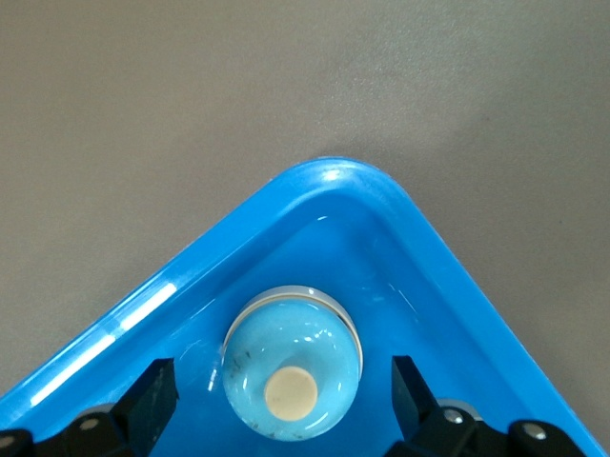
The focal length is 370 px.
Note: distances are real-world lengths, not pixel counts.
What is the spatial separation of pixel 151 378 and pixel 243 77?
0.441ft

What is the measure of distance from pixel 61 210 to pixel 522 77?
0.756 feet

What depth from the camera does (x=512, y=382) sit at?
0.491 ft

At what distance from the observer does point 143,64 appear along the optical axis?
17.3 centimetres

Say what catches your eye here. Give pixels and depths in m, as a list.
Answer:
- light-blue bell (291, 376): 0.135 m

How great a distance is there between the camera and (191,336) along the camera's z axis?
17.8 cm

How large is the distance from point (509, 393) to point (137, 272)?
0.178m

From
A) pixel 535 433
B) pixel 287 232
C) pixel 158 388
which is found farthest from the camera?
pixel 287 232

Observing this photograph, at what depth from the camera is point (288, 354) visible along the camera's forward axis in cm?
14.1

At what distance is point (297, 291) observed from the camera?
0.167 metres

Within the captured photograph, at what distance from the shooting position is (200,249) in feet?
0.473

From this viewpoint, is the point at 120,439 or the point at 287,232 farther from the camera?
the point at 287,232

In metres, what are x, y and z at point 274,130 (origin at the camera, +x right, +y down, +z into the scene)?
(-0.016, -0.047, 0.175)

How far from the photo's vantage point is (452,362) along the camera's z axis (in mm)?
178

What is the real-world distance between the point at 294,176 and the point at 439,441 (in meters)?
0.097

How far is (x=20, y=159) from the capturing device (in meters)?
0.176

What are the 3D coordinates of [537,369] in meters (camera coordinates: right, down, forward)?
(0.094, 0.057, 0.149)

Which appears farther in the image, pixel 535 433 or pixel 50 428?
pixel 50 428
